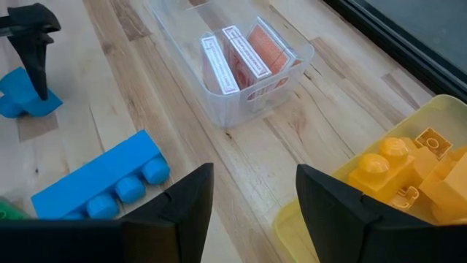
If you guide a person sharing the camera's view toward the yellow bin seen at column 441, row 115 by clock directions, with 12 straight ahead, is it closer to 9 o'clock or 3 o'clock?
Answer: 3 o'clock
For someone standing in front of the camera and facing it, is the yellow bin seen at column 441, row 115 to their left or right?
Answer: left
